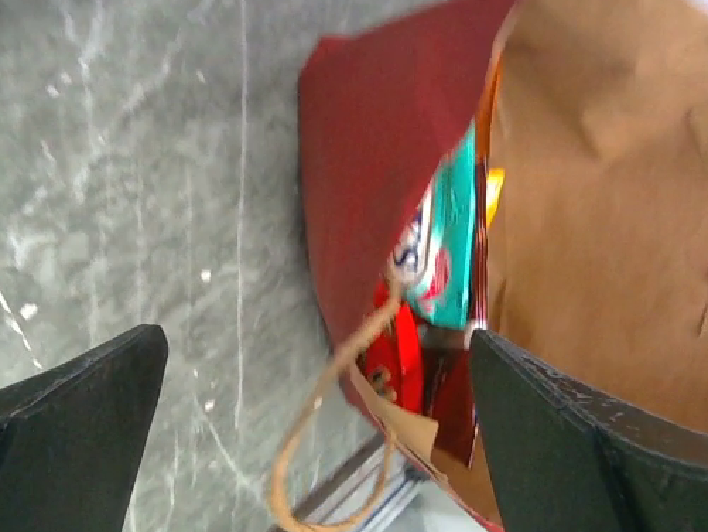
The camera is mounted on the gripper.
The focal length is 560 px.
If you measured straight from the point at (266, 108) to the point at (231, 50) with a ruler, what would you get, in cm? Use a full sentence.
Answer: The distance from the point at (266, 108) to the point at (231, 50) is 4.6 centimetres.
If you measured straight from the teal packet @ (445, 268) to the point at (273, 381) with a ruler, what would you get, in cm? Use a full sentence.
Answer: The distance from the teal packet @ (445, 268) to the point at (273, 381) is 17.8 centimetres.
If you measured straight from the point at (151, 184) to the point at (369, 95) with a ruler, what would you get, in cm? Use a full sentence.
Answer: The distance from the point at (151, 184) to the point at (369, 95) is 14.9 centimetres.
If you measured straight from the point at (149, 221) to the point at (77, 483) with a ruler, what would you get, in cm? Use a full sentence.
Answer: The distance from the point at (149, 221) to the point at (77, 483) is 26.6 centimetres.
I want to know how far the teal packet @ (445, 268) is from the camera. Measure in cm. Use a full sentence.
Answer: The z-distance from the camera to the teal packet @ (445, 268) is 33.2 centimetres.
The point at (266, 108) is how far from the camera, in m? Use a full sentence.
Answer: The z-distance from the camera to the point at (266, 108) is 0.395 metres.
